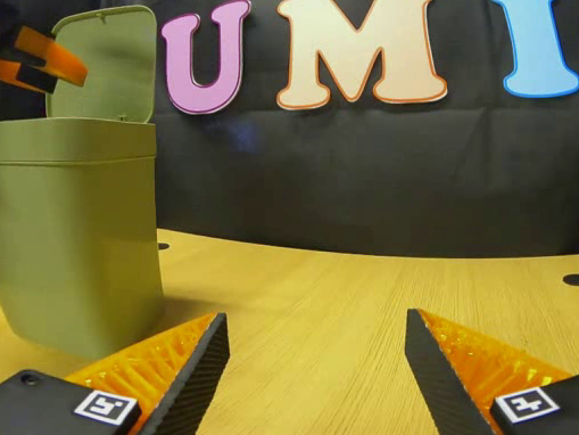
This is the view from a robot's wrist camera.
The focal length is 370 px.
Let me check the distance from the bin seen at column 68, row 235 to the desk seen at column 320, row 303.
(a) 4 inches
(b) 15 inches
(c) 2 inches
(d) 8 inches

b

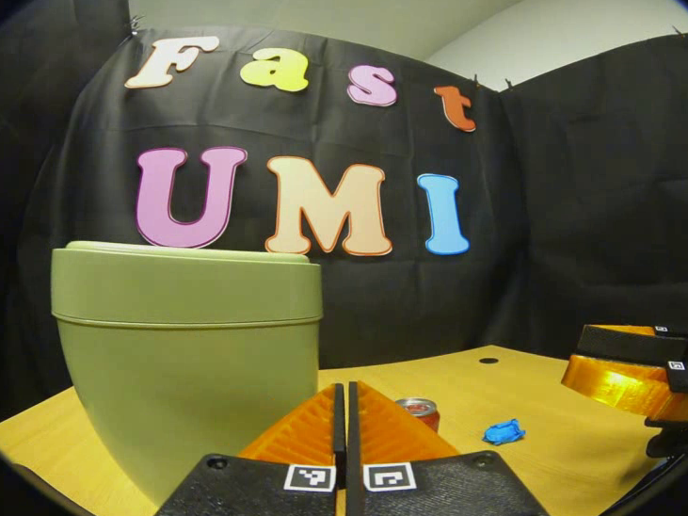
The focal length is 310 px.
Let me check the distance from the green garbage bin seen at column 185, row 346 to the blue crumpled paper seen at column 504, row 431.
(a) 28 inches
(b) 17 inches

b

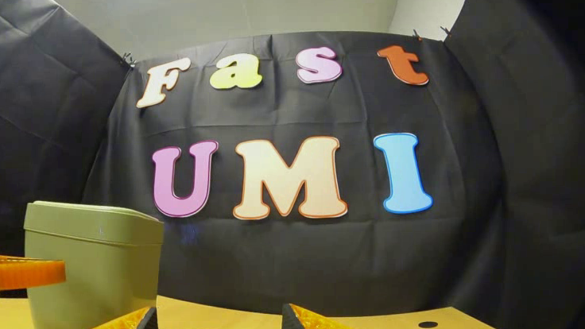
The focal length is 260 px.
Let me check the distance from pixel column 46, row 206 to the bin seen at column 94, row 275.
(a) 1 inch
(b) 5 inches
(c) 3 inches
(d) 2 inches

b

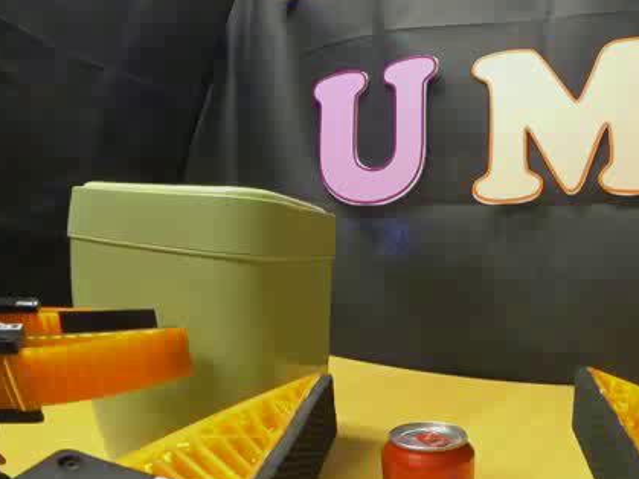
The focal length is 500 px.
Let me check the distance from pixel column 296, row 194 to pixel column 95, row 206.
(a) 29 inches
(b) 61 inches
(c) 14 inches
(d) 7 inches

a

